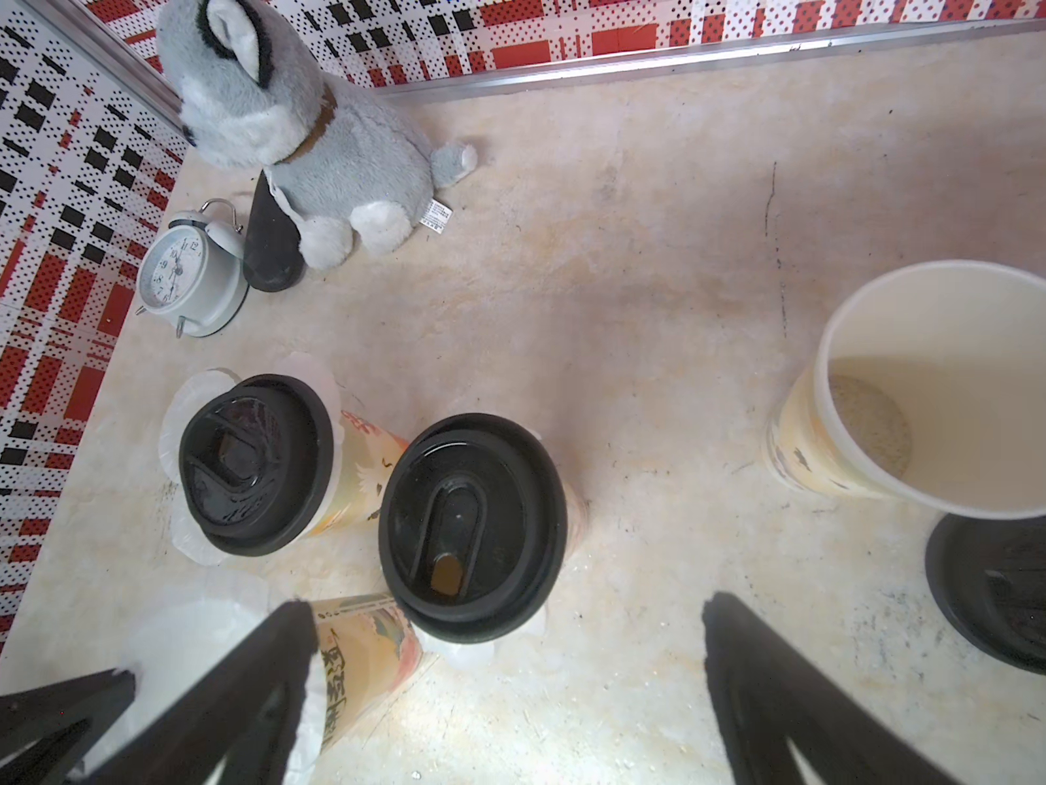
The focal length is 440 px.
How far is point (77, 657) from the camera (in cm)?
46.5
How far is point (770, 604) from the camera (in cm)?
29.7
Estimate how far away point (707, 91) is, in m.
0.409
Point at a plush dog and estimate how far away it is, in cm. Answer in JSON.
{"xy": [291, 115], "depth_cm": 33.9}
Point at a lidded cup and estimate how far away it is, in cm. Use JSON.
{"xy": [473, 527], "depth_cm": 18.2}
